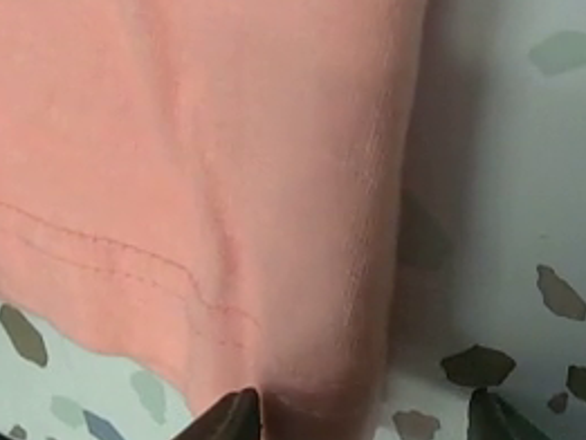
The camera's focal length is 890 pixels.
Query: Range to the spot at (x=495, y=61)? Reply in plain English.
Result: As far as I can tell, the spot at (x=495, y=61) is 11.3cm from the camera.
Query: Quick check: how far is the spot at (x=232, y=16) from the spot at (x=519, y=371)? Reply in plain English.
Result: The distance from the spot at (x=232, y=16) to the spot at (x=519, y=371) is 7.0cm.
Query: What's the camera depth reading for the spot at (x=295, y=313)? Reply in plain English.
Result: The spot at (x=295, y=313) is at a depth of 13.7cm.
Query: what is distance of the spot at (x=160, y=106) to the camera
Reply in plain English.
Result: The depth of the spot at (x=160, y=106) is 14.0cm.
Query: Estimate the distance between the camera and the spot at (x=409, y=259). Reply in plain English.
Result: The camera sees the spot at (x=409, y=259) at a depth of 13.9cm.
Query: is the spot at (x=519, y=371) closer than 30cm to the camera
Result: Yes.
